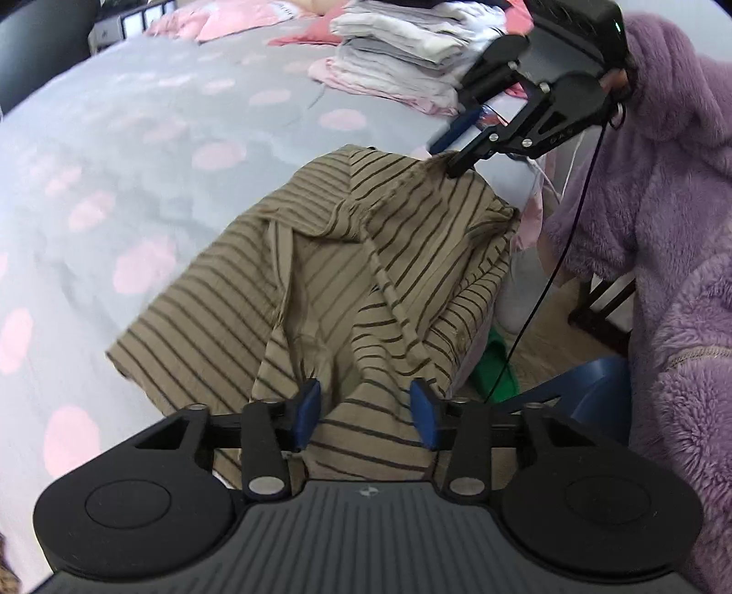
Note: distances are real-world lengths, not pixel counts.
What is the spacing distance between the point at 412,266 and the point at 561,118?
0.16 m

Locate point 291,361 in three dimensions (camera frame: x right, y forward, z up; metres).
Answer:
(-0.043, 0.187, -0.035)

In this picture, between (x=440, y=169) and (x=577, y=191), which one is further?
(x=577, y=191)

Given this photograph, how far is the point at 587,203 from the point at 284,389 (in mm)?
372

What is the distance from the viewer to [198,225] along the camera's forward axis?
290mm

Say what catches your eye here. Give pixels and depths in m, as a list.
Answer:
- bed [137, 137]: 0.377 m

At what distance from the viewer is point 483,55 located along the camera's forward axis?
23.9 cm

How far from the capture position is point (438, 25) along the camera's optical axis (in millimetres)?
341

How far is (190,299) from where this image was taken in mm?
203

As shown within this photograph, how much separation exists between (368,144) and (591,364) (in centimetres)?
35.9

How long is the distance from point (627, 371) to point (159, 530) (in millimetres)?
382

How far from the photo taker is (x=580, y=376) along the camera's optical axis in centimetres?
29.8

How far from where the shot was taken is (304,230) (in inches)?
9.01

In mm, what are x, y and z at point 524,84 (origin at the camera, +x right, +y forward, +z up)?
(132, 220, 180)

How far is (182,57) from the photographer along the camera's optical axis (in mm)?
601

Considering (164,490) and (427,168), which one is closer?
(164,490)

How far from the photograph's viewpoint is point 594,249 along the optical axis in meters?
0.33

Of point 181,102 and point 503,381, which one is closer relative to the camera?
point 181,102
